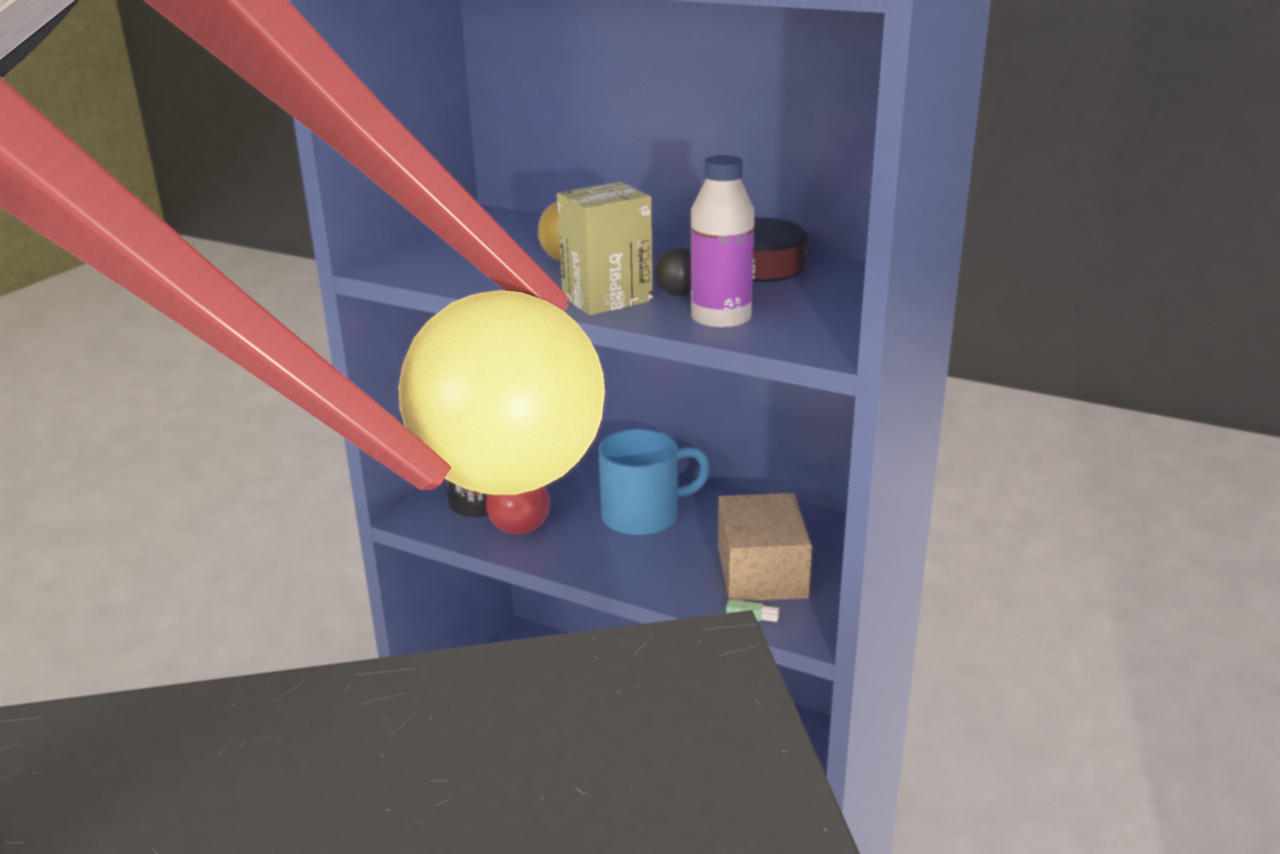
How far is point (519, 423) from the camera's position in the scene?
22.8 centimetres

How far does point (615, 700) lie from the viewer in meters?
0.620

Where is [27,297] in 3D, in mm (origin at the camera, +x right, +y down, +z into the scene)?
(-1773, -375, 3396)

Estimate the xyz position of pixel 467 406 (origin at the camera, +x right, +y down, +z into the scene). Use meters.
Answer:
(-0.033, -0.004, 0.226)

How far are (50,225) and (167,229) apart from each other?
21 millimetres

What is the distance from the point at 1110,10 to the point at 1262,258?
1.940ft

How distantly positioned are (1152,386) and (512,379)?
2650mm

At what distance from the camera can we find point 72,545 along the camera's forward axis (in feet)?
7.368

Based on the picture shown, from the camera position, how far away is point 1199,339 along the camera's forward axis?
2.516 meters

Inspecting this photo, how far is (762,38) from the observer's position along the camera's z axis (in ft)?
3.457

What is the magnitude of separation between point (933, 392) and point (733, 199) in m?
0.283

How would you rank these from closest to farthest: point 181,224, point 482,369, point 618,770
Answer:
point 482,369 → point 618,770 → point 181,224

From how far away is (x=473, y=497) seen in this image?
122.6cm

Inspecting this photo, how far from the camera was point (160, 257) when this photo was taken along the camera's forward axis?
0.688 feet

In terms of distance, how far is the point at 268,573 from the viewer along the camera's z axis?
2152mm

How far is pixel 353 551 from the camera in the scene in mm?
2210

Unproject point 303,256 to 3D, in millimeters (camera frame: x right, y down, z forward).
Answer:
(-1046, -530, 3646)

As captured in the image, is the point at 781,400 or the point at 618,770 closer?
the point at 618,770

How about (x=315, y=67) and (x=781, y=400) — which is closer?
(x=315, y=67)

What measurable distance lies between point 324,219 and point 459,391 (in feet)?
2.942

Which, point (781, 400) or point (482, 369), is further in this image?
point (781, 400)

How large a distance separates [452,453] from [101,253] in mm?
73

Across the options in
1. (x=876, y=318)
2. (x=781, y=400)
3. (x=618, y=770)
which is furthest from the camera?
(x=781, y=400)
